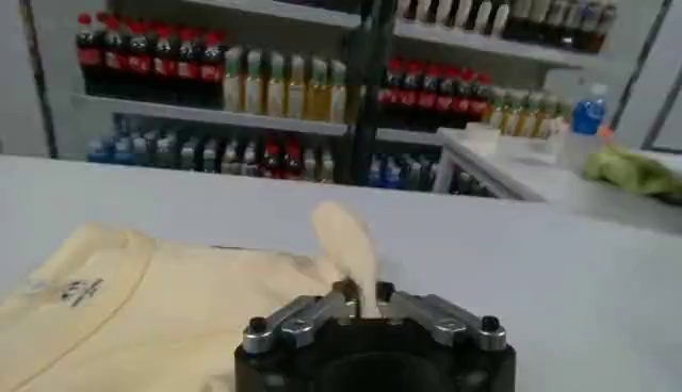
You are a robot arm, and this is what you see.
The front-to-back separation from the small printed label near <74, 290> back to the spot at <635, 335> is 6 centimetres.
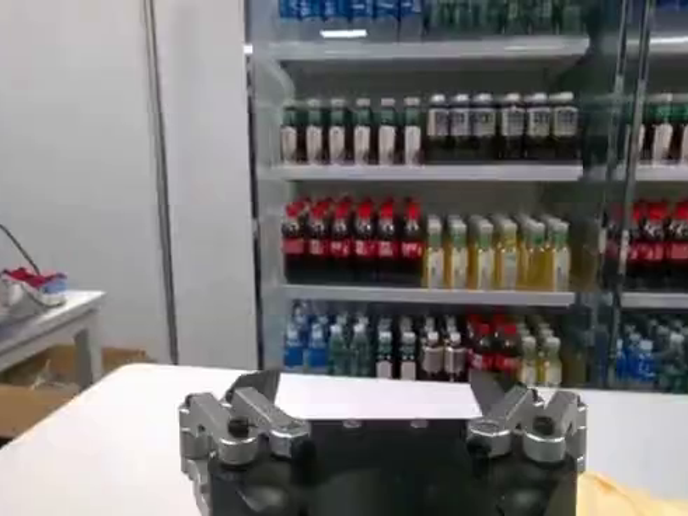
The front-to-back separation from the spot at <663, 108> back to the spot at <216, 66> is 65 centimetres.
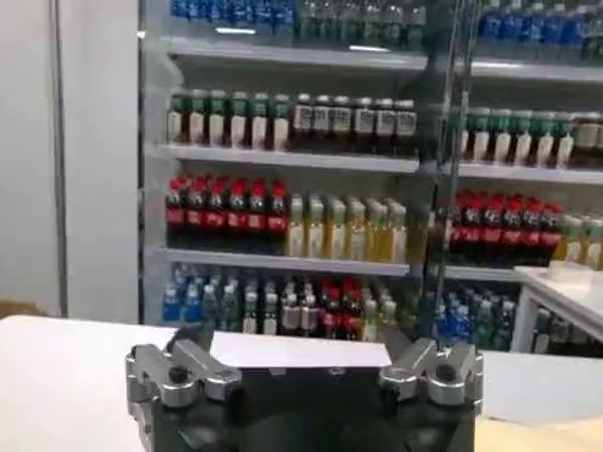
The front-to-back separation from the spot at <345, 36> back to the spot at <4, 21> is 39 centimetres.
